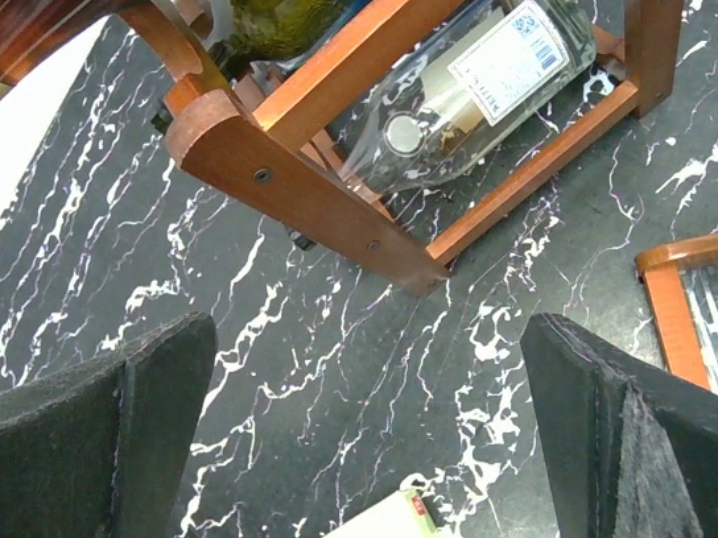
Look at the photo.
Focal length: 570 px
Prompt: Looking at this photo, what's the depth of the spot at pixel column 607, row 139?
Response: About 402 mm

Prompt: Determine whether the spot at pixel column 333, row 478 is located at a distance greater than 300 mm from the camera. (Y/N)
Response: Y

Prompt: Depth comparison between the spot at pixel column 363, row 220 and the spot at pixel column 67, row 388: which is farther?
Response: The spot at pixel column 363, row 220

